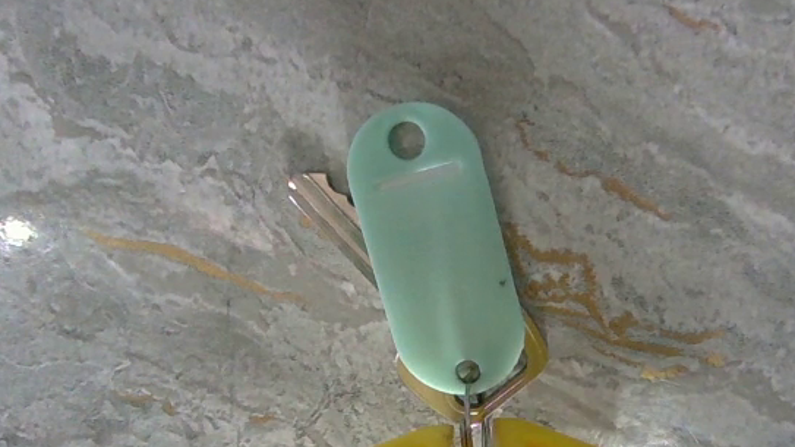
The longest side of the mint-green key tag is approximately 5 centimetres.
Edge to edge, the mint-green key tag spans 2 centimetres.
